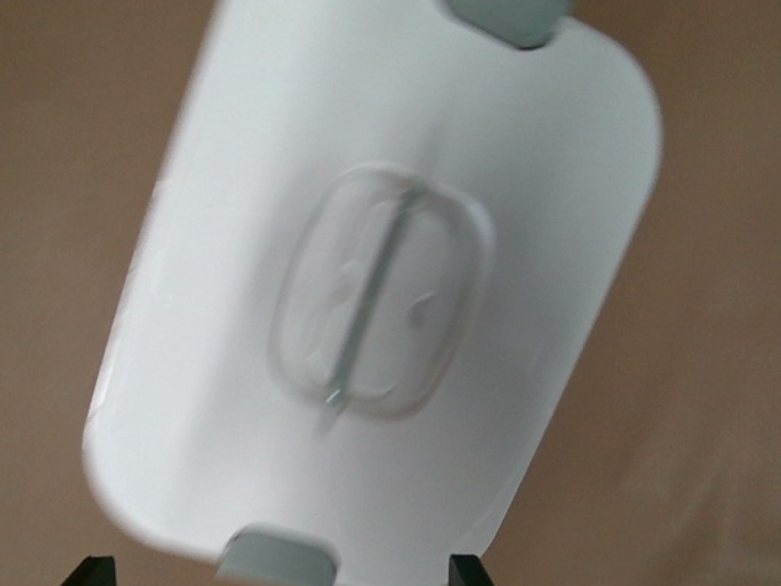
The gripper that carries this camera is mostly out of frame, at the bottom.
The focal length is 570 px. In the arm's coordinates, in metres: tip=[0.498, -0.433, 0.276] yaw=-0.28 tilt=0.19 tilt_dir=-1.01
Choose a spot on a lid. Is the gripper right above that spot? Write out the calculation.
Lid: pixel (432, 162)
Spot straight below the gripper: (263, 422)
Gap right in the picture ≈ 0.087 m
Gap up in the picture ≈ 0.129 m
Picture right, in the arm's axes = (cos(yaw), sin(yaw)) = (cos(-0.28), sin(-0.28)) = (0.961, -0.276)
Picture up, in the arm's axes = (-sin(yaw), cos(yaw)) = (0.276, 0.961)
Move = gap right × picture right + gap up × picture up = 0.087 × (0.961, -0.276) + 0.129 × (0.276, 0.961) = (0.119, 0.100) m
New position = tip + move = (0.498, -0.433) + (0.119, 0.100) = (0.617, -0.333) m
Length of the move = √(0.119² + 0.100²) = 0.155 m
Lined up (within 0.02 m)? 0.155 ≥ 0.02, so no
